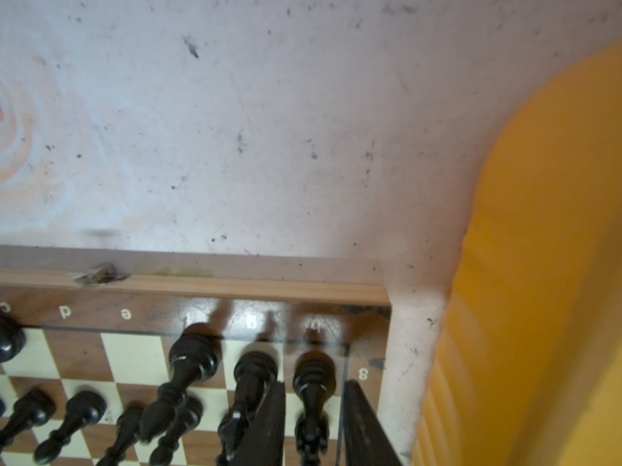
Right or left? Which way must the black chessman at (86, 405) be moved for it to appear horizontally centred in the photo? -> right
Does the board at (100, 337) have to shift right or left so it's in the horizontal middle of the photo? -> right
